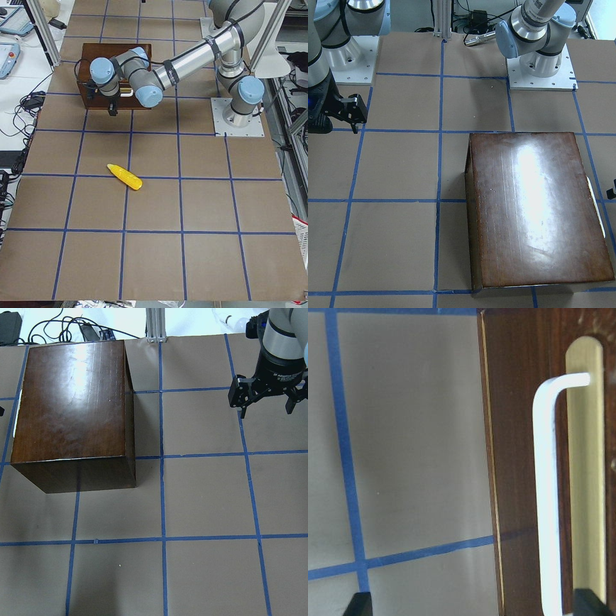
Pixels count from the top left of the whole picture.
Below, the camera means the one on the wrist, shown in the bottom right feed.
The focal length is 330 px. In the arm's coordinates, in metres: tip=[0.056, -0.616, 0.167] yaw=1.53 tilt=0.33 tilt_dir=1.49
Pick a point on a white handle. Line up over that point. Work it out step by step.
White handle: at (546, 506)
Spot straight below the gripper: (399, 515)
Gap right in the picture ≈ 0.062 m
Gap up in the picture ≈ 0.035 m
Picture right, in the arm's axes = (cos(yaw), sin(yaw)) = (cos(1.53), sin(1.53)) = (0.041, 0.999)
Picture up, in the arm's axes = (-sin(yaw), cos(yaw)) = (-0.999, 0.041)
Move = gap right × picture right + gap up × picture up = 0.062 × (0.041, 0.999) + 0.035 × (-0.999, 0.041) = (-0.032, 0.063) m
New position = tip + move = (0.056, -0.616) + (-0.032, 0.063) = (0.024, -0.553) m
Distance to move = √((-0.032)² + 0.063²) = 0.071 m
Lined up to begin with (within 0.02 m)? 0.071 ≥ 0.02, so no
